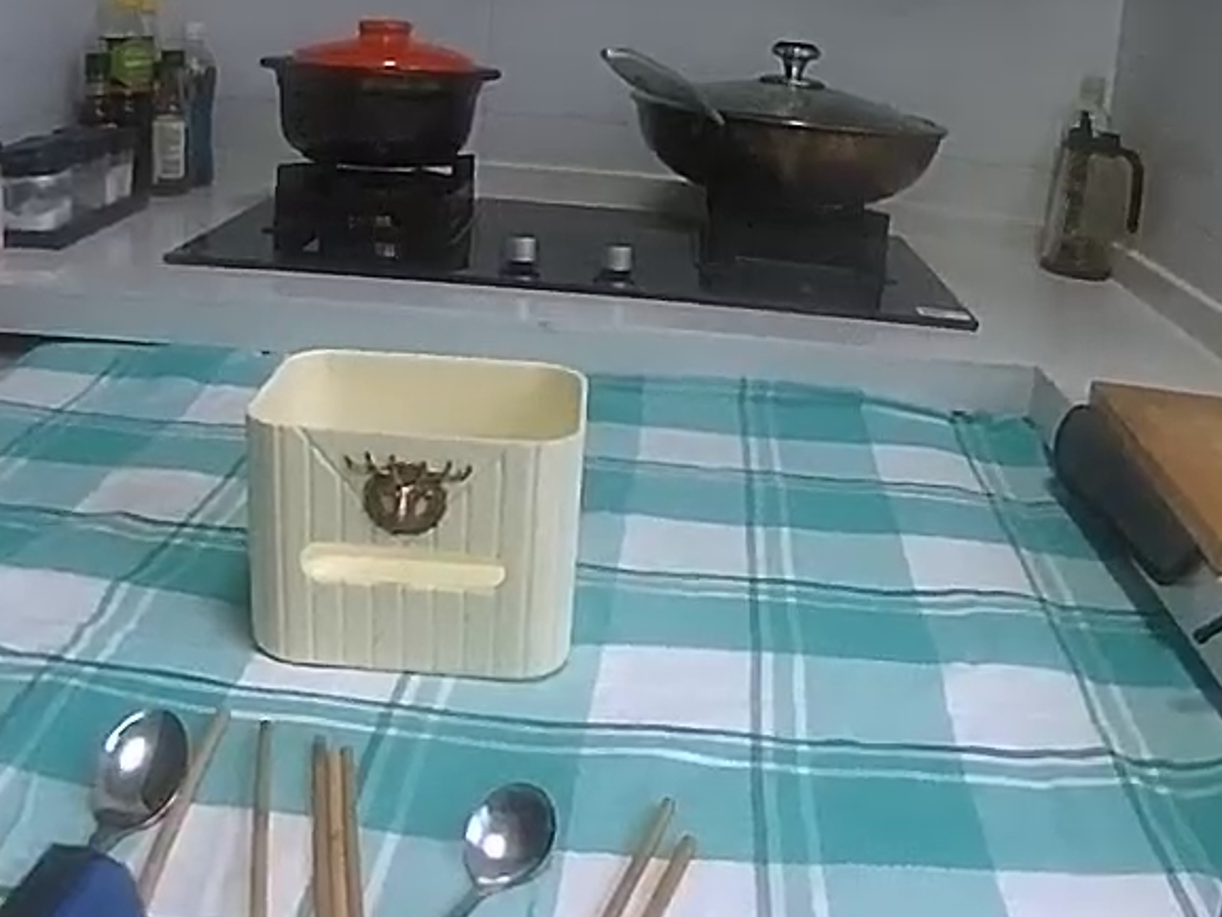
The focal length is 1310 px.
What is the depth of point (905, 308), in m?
1.195
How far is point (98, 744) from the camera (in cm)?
52.5
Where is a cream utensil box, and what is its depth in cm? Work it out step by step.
Location: (409, 488)
Edges: (249, 502), (576, 524)
Size in pixels = √((576 - 249)² + (524 - 502)²) = 328 px
Actual size ≈ 15.4 cm
Distance from the camera = focal length · actual size / size in pixels = 1310 · 15.4 / 328 = 61.5 cm
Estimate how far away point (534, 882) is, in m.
0.482
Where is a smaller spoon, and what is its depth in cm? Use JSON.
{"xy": [515, 822], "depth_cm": 49.2}
